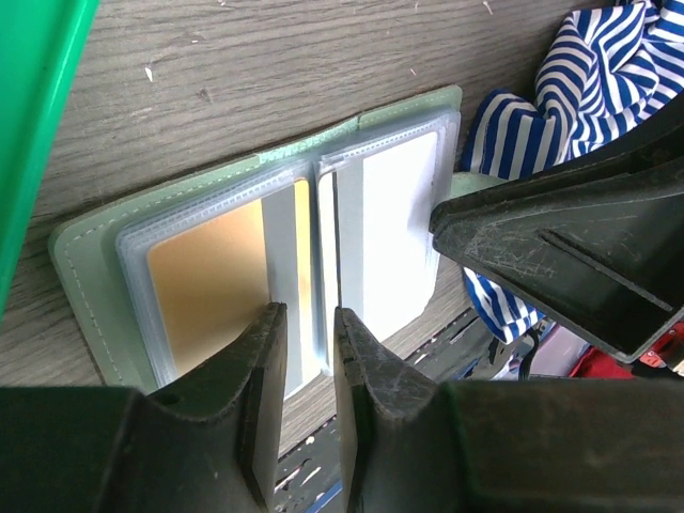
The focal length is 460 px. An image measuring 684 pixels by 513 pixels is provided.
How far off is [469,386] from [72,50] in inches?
2.65

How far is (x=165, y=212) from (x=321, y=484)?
0.20m

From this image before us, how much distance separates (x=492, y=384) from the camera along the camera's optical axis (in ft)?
0.12

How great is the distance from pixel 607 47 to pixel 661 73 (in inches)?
2.77

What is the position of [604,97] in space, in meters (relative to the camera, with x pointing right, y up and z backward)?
(0.142, 0.086, -0.258)

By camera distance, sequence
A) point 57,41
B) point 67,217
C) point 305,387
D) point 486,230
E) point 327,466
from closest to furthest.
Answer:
point 57,41, point 67,217, point 486,230, point 305,387, point 327,466

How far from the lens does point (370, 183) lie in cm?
16.4

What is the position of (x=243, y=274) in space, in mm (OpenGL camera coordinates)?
(-30, -5, -139)

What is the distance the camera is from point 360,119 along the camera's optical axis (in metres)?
0.16

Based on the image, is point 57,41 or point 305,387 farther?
point 305,387

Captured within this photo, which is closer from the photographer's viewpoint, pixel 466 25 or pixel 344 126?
pixel 344 126

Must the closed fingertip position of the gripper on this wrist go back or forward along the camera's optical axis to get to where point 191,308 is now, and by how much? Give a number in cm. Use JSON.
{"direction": "back", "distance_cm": 1.9}

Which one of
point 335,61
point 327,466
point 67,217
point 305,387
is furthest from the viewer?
point 327,466

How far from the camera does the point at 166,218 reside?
0.372 feet

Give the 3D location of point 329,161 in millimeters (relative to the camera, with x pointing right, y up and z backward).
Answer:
(-4, 30, -147)

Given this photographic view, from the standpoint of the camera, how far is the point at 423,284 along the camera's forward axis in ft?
0.73

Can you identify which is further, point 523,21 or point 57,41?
point 523,21

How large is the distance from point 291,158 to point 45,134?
0.08 metres

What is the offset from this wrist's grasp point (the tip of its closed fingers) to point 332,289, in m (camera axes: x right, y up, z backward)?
(0.008, 0.007, -0.023)

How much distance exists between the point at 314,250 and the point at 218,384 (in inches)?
3.26

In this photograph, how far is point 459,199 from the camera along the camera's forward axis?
178 mm

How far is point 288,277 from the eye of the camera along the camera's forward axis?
0.15m

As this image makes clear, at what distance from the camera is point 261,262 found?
14.3 centimetres

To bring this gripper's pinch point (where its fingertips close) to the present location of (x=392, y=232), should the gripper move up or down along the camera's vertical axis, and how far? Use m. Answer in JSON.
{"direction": "up", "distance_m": 0.028}

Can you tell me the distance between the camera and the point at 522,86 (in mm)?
232

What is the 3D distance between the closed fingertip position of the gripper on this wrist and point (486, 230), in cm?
6.8

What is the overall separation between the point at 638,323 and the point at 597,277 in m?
0.02
